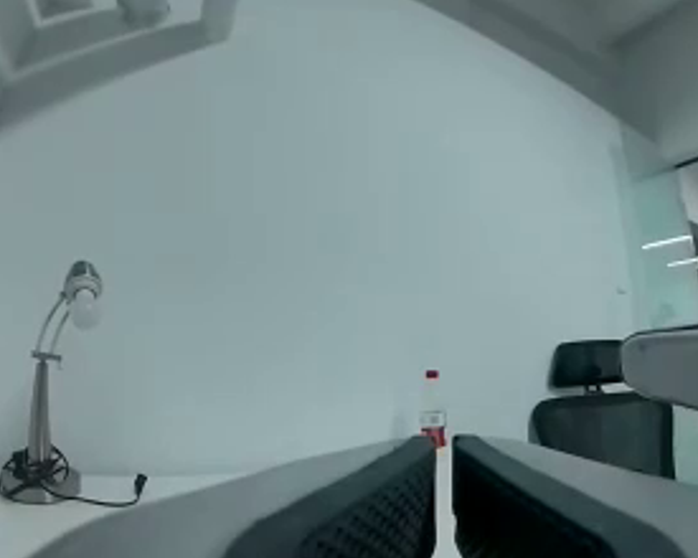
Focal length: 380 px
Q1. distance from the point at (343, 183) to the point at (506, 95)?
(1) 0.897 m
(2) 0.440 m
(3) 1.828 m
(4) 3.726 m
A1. (1)

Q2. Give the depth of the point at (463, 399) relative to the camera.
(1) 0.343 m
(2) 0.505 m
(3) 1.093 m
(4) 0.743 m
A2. (3)

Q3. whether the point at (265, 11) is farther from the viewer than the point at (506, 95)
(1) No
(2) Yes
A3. (1)

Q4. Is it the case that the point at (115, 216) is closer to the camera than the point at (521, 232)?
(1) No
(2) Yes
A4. (2)

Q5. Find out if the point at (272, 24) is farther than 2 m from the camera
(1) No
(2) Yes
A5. (1)

